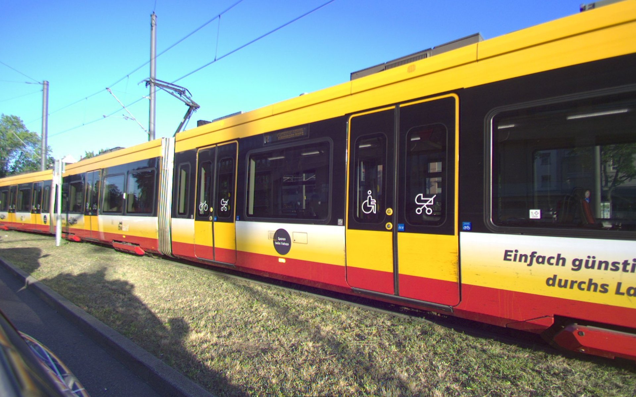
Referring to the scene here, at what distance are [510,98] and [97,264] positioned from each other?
9068mm

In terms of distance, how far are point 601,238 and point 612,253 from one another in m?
0.14

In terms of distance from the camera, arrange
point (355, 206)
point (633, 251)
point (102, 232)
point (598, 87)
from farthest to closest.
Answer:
point (102, 232)
point (355, 206)
point (598, 87)
point (633, 251)

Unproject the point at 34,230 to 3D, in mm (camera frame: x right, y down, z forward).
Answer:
(-14040, 1623, 16651)

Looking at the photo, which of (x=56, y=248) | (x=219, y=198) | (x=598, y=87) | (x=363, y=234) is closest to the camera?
(x=598, y=87)

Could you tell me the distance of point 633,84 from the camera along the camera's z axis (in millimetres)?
2717

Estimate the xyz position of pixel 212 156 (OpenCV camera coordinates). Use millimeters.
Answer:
(-2104, -835, 6939)

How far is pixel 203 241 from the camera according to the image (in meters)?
6.98

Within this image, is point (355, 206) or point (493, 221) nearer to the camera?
point (493, 221)

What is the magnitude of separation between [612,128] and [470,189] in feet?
9.39

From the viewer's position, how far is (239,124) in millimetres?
6379

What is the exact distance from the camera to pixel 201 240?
278 inches

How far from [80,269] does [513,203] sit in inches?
337

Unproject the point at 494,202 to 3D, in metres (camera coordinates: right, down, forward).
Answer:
(1.87, 0.05, 3.42)

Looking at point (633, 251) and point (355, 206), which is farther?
point (355, 206)

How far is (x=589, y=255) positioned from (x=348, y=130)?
2981 mm

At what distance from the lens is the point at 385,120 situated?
4.17 metres

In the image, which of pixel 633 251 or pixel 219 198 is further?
pixel 219 198

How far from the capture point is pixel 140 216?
359 inches

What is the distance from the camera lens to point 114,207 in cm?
1082

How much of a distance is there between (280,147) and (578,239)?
4.04m

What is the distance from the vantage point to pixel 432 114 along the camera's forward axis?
3.89 meters

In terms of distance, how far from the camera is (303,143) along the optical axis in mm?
5102
